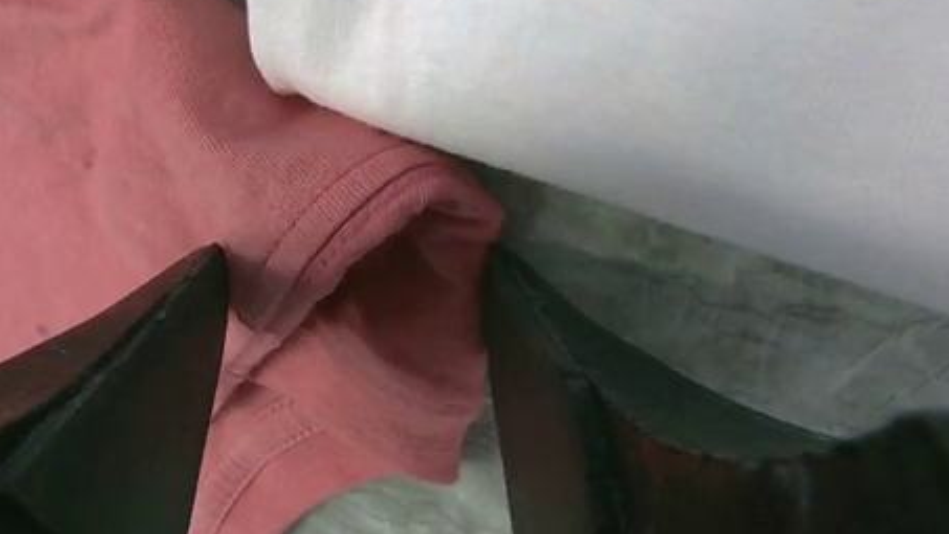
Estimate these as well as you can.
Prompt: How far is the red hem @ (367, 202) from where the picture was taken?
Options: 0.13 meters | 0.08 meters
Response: 0.13 meters

